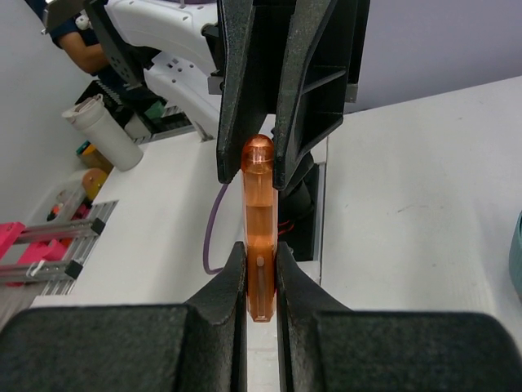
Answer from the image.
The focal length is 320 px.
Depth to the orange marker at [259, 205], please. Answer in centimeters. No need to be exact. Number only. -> 11
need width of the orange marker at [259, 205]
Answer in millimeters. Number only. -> 12
